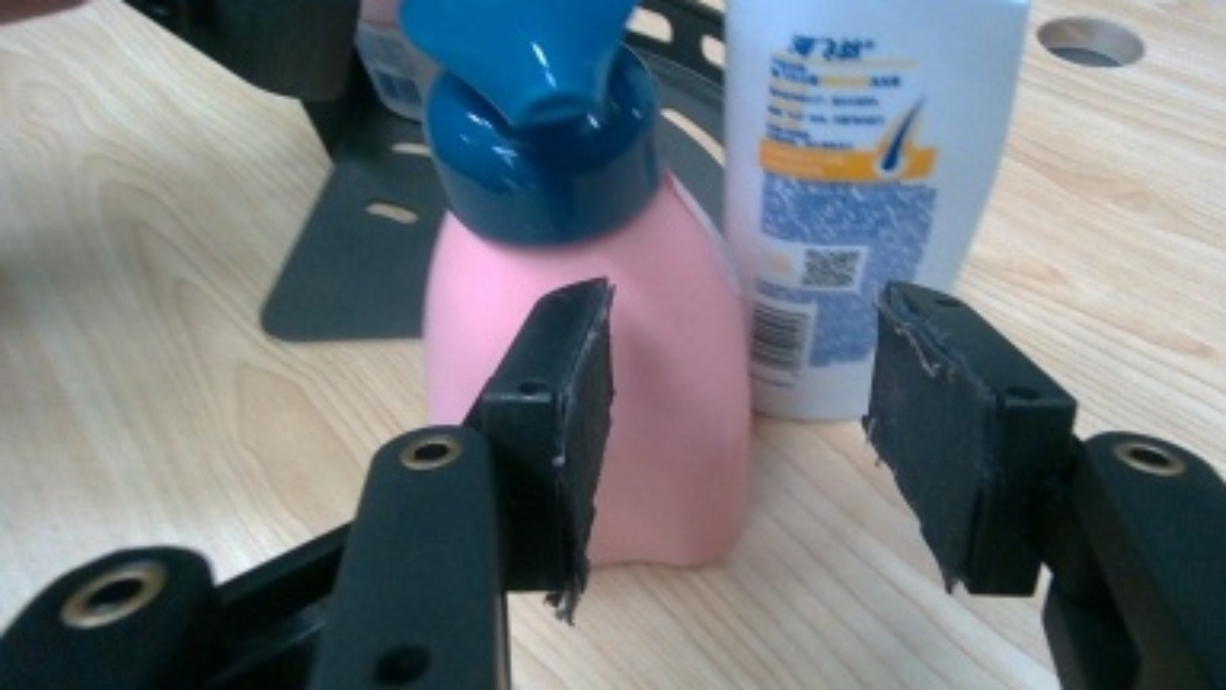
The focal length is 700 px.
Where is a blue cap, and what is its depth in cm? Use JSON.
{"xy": [544, 103], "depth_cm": 6.2}
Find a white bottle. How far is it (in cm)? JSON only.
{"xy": [876, 11], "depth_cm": 11.4}
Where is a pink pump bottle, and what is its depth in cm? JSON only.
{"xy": [576, 212], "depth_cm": 8.7}
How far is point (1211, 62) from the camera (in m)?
0.330
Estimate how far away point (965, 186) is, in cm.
14.6
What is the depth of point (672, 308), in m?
0.111
